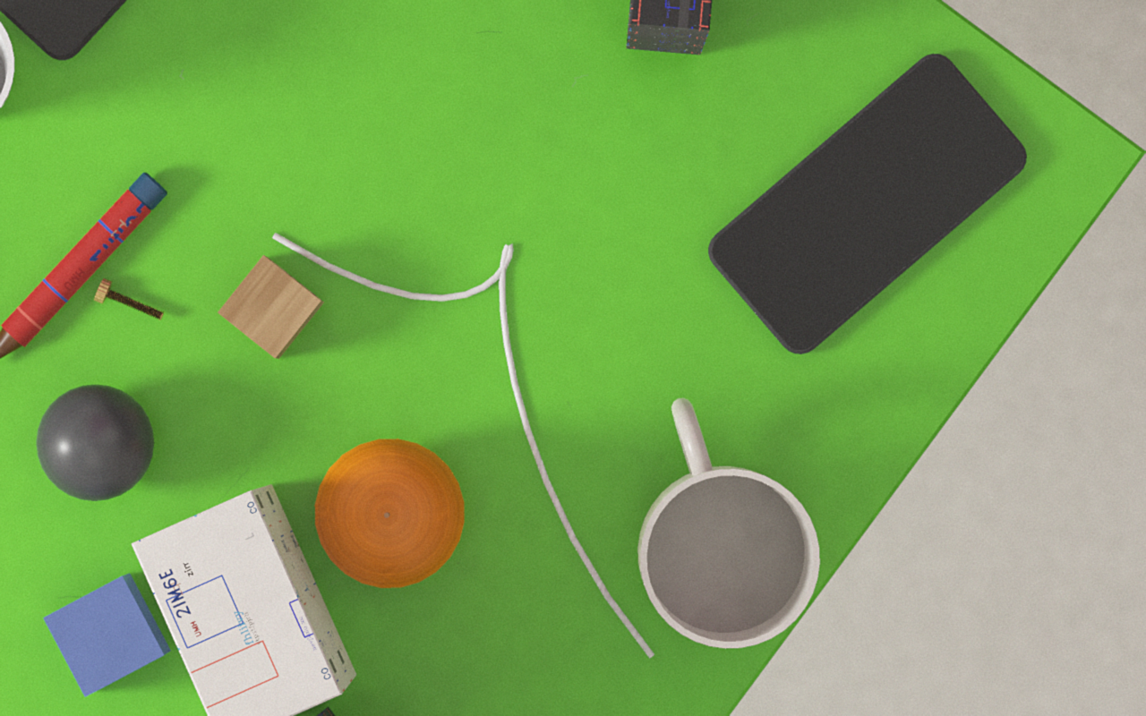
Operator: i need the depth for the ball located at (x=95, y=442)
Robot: 2.54 m
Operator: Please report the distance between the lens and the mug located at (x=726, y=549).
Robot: 2.59 m
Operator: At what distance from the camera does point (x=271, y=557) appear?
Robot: 2.43 m
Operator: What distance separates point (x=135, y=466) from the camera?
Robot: 2.55 m
